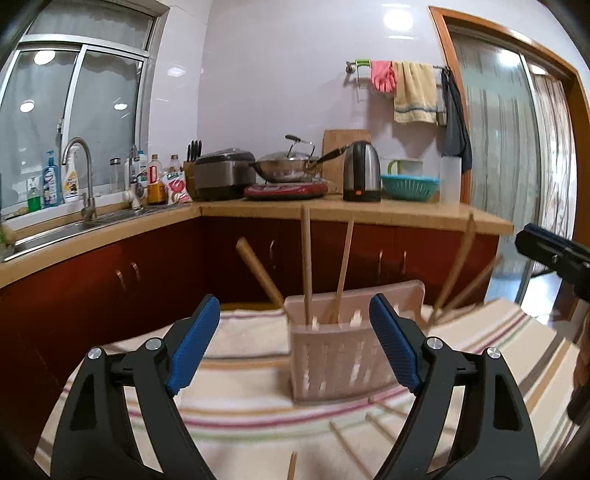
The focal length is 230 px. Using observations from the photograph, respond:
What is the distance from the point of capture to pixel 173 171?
3.413 feet

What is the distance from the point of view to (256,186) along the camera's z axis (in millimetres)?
921

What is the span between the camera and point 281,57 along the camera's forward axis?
109.8 cm

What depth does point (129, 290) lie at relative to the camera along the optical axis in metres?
0.548

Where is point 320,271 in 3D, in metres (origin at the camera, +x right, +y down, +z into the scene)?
(0.082, 0.107, 0.735)

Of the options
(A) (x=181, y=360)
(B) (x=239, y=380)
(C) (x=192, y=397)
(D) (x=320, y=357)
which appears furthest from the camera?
(B) (x=239, y=380)

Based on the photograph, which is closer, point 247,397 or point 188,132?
point 247,397

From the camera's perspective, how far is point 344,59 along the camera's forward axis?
982 millimetres

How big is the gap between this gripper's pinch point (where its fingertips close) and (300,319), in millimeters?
142

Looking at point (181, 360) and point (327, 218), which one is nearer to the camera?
point (181, 360)

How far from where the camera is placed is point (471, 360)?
62 millimetres

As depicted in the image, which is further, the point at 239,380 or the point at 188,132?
the point at 188,132

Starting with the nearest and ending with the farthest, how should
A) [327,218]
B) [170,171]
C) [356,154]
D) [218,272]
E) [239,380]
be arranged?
[239,380] → [327,218] → [356,154] → [218,272] → [170,171]

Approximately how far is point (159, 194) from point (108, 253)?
61.0cm

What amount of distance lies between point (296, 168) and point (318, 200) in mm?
162

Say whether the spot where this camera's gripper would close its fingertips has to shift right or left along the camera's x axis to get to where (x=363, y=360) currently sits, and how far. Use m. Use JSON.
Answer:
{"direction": "right", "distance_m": 0.077}

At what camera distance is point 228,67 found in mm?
1234

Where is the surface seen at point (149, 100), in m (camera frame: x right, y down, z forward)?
(-0.918, -0.863, 1.006)

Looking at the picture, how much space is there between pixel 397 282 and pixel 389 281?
1.05 inches

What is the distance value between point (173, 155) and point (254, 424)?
124.9cm

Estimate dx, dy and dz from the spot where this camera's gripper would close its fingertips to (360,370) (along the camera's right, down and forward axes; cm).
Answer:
(7.7, 12.1, 9.9)

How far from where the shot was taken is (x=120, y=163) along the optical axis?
3.092 feet

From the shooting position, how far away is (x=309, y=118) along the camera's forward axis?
115.9 cm

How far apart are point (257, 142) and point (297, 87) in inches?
16.75

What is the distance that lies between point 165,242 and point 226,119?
3.418 feet

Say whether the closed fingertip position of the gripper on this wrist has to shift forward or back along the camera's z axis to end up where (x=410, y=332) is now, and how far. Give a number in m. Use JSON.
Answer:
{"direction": "back", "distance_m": 0.050}

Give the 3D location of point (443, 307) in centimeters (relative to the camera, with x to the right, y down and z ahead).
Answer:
(48.2, 22.6, 60.8)
